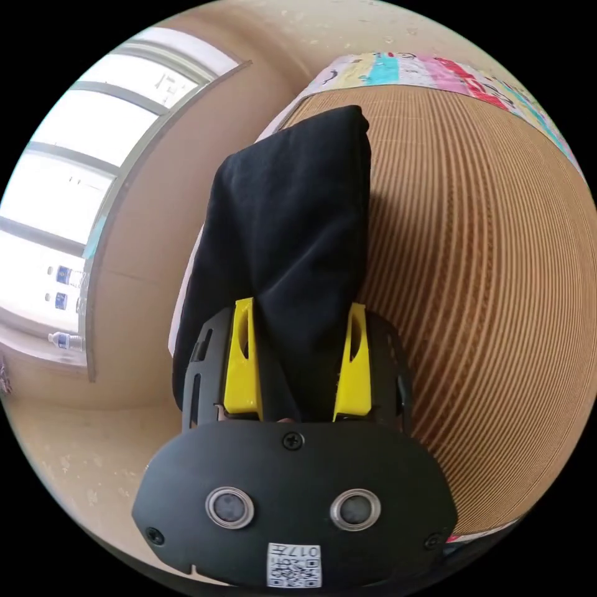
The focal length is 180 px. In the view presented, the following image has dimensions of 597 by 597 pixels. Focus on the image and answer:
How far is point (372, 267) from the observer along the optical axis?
176 mm

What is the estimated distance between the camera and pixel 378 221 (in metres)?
0.180

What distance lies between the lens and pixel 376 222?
0.595 feet

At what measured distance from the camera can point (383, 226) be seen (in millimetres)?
175

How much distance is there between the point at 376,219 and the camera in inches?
7.17
